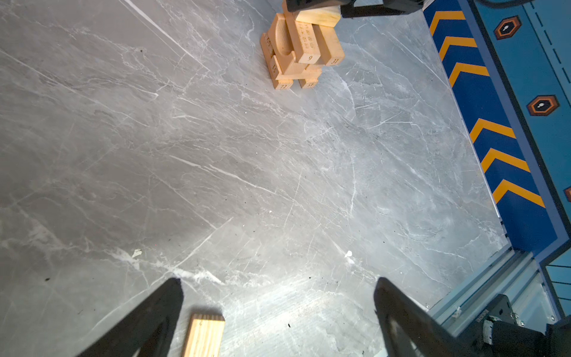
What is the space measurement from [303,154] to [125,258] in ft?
0.734

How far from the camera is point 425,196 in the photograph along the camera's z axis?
378mm

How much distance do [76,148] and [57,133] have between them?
19 mm

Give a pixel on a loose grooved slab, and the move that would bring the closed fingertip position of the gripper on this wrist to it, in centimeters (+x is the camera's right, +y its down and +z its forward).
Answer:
(204, 335), offset (-6.5, 8.3, 8.4)

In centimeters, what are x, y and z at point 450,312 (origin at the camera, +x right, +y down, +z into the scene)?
(29.1, 21.8, 33.9)

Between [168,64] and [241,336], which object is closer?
[241,336]

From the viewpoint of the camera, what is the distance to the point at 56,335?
152 millimetres

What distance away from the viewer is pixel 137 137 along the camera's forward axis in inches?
8.02

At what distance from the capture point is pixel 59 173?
17.3 cm

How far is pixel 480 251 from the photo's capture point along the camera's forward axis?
1.354ft

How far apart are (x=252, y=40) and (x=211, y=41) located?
6.1 centimetres

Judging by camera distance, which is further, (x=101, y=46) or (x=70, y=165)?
(x=101, y=46)

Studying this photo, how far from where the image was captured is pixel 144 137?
20.6 cm

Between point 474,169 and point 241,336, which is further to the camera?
point 474,169

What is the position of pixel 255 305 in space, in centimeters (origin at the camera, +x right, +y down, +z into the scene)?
(-2.5, 13.1, 21.5)

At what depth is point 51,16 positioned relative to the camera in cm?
19.6

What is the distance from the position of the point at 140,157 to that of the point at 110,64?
99 mm

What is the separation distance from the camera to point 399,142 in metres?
0.381
